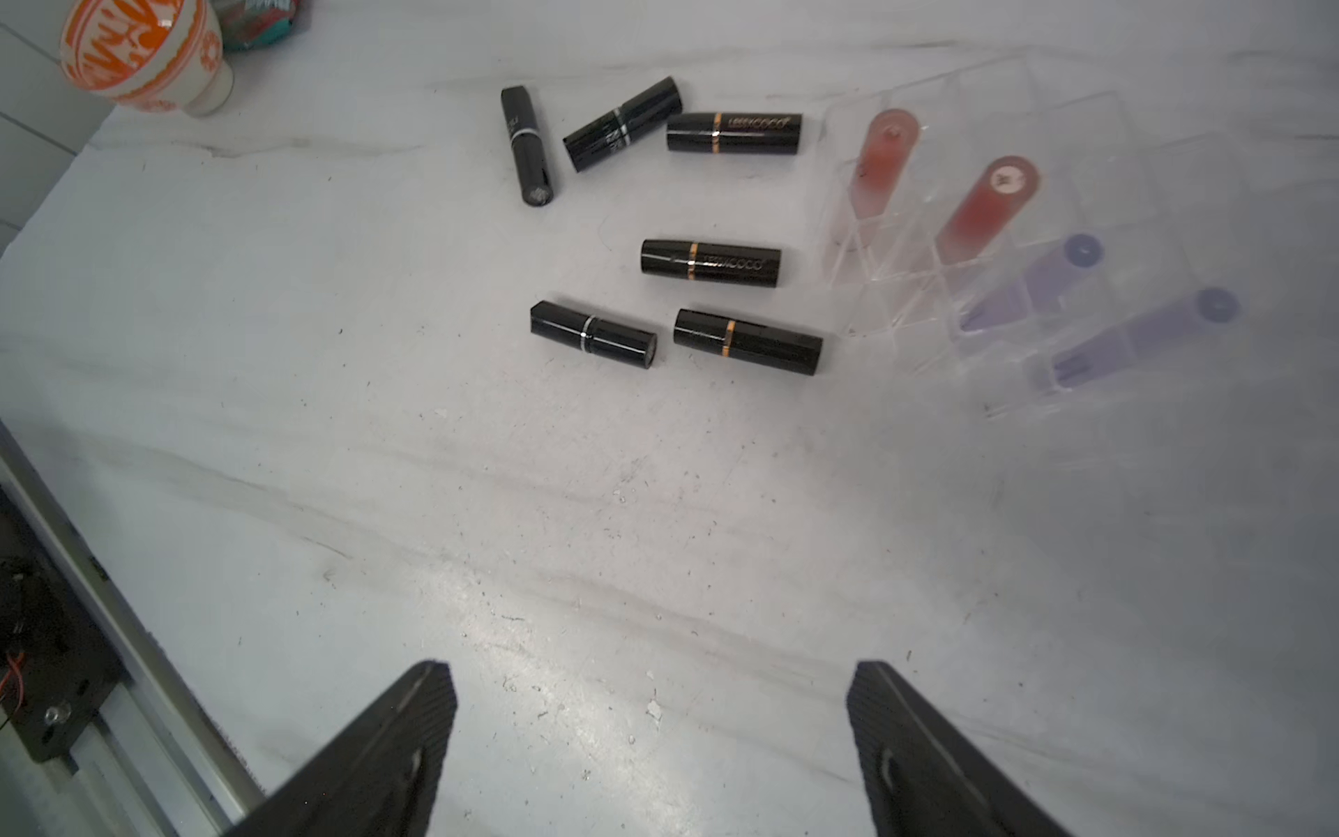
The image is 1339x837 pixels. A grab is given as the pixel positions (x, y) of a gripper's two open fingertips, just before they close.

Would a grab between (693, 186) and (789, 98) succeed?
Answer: Yes

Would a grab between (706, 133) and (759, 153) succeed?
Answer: No

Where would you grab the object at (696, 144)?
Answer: [[663, 135], [809, 143]]

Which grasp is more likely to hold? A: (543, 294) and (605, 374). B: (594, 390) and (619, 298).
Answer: B

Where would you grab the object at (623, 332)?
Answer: [[584, 373], [607, 308]]

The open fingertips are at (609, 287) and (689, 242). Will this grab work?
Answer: No

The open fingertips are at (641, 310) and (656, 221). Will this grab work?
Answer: Yes

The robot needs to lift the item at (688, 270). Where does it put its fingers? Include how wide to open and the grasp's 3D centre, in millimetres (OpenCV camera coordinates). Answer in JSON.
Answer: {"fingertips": [[704, 303], [715, 239]], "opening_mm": 38, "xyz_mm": [35, -81, 275]}

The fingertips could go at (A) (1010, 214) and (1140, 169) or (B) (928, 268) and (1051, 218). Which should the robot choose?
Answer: B

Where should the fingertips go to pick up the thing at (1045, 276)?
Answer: [[919, 220], [1099, 296]]

